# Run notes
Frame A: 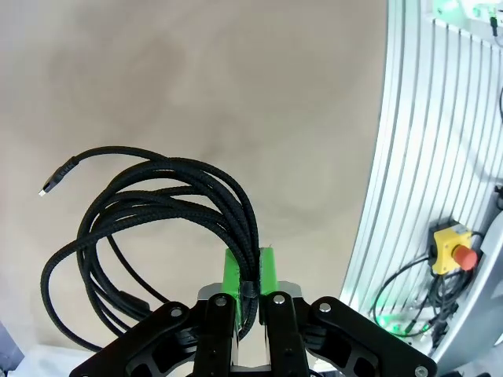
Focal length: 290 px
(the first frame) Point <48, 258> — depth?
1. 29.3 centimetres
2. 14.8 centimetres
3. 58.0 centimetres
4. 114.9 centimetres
1. 29.3 centimetres
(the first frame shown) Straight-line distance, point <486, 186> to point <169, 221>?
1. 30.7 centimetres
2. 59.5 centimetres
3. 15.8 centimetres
2. 59.5 centimetres
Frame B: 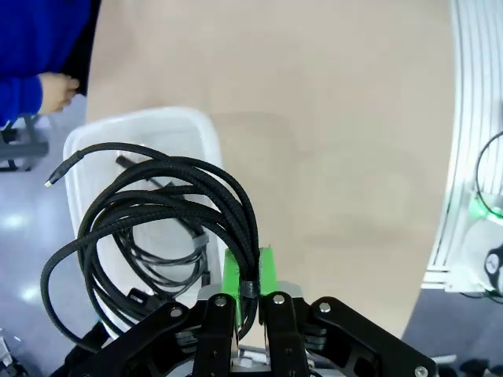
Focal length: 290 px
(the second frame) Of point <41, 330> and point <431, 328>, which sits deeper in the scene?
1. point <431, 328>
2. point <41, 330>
2. point <41, 330>
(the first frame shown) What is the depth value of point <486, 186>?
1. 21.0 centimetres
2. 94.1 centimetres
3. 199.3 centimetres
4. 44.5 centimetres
4. 44.5 centimetres
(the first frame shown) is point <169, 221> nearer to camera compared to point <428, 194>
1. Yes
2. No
1. Yes
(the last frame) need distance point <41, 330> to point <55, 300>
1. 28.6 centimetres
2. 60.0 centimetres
2. 60.0 centimetres
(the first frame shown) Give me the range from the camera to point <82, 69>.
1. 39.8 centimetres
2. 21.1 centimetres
2. 21.1 centimetres
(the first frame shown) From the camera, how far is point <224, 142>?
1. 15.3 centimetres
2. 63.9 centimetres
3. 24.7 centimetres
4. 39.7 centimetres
3. 24.7 centimetres
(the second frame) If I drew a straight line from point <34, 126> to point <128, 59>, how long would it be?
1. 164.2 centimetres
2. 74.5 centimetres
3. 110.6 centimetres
1. 164.2 centimetres
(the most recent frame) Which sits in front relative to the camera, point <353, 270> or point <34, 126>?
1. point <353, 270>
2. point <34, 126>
1. point <353, 270>
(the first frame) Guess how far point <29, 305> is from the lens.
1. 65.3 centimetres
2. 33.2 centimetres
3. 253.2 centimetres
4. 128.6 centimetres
2. 33.2 centimetres
